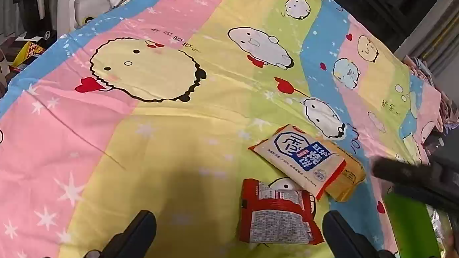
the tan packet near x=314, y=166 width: 8.5 cm
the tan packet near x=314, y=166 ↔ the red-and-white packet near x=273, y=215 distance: 7.3 cm
